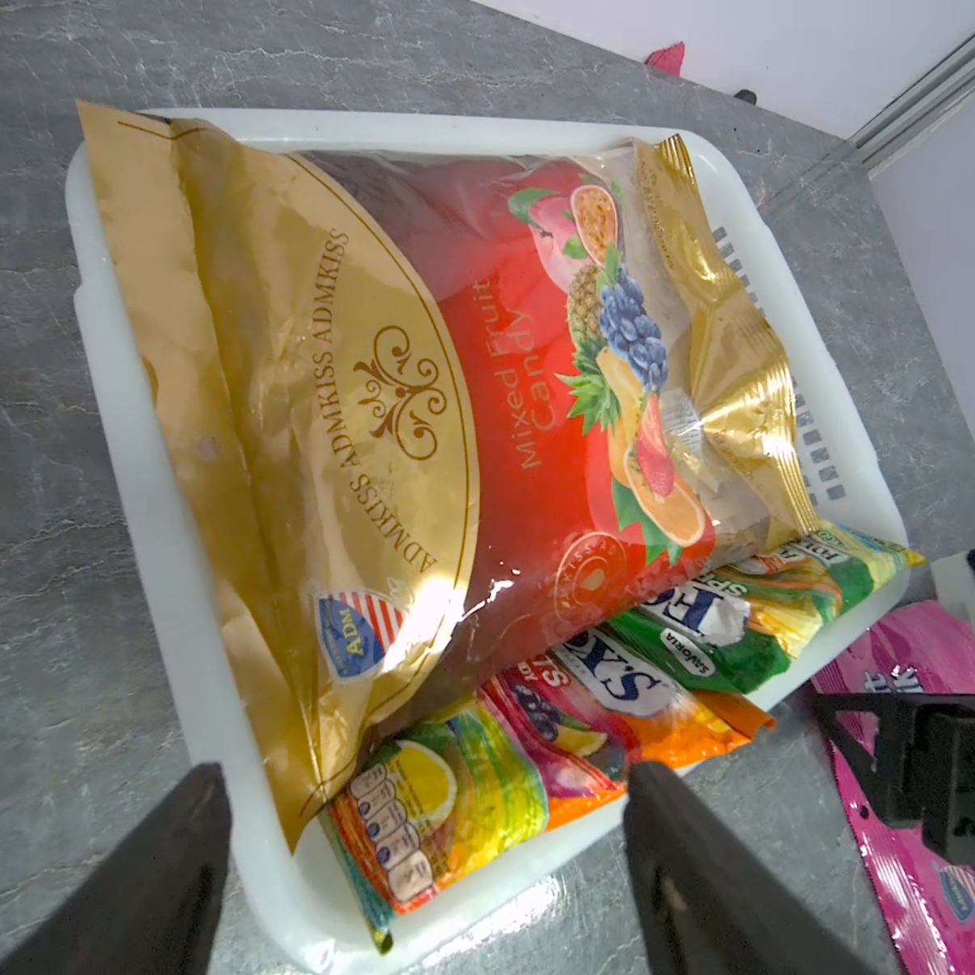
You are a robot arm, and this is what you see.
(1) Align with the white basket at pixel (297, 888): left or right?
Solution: Left, I think.
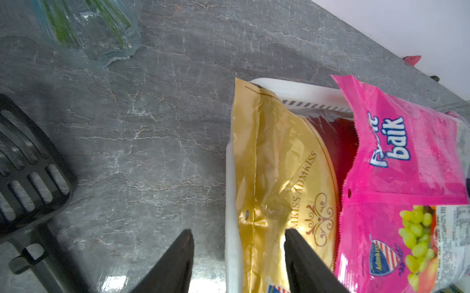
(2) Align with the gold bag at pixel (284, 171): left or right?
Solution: Right, I think.
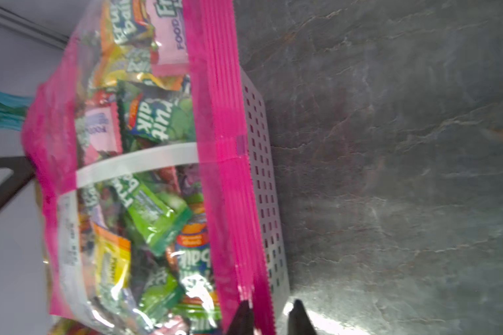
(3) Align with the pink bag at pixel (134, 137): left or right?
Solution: Left, I think.
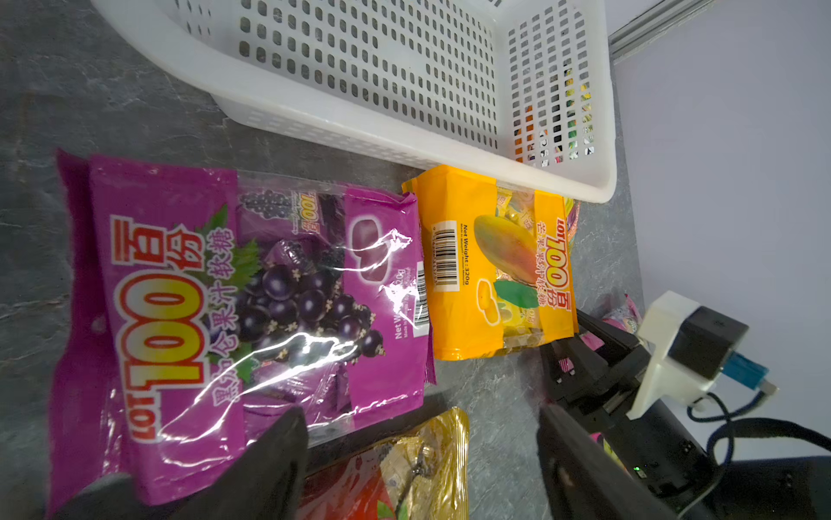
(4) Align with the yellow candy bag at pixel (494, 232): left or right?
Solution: Right, I think.
